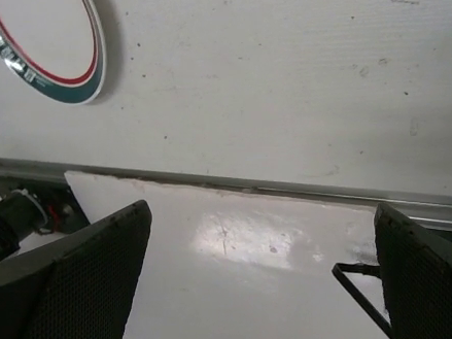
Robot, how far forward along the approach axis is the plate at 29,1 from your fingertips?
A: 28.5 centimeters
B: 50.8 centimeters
A
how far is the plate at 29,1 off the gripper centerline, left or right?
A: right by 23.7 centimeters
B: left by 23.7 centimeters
B
